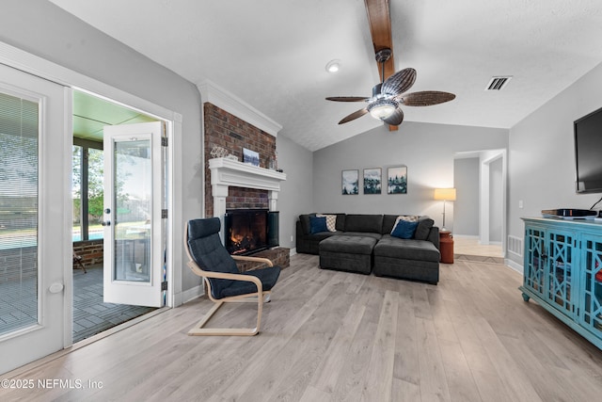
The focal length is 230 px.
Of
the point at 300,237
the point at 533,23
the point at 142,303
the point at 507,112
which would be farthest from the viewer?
the point at 300,237

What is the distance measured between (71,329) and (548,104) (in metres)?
5.80

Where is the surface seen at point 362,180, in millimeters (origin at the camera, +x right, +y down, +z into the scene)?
(1553, -522, 5723)

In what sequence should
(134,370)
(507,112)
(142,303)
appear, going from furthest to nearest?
(507,112)
(142,303)
(134,370)

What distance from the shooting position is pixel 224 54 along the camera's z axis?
2.41 m

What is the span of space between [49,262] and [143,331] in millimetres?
920

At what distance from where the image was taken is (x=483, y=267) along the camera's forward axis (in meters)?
3.98

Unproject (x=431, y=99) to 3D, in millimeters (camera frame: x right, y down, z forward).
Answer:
(1394, -1087, 2428)

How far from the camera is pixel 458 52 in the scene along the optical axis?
8.21 ft

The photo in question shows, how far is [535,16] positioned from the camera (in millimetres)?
1907

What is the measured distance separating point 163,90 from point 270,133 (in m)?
2.01

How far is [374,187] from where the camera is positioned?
18.4ft

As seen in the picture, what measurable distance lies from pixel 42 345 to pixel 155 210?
1.31 m

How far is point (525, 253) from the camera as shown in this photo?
2.66 metres

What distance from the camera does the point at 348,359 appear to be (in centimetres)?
166

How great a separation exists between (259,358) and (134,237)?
6.64 ft

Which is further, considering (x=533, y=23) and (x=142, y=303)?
(x=142, y=303)

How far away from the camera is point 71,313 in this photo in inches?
70.9

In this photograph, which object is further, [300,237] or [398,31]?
[300,237]

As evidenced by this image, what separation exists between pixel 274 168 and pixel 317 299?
237 cm

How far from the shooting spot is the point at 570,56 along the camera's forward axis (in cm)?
228

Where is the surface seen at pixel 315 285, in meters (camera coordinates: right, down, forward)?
(0.20, 1.18, 3.16)

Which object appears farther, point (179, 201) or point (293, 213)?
point (293, 213)
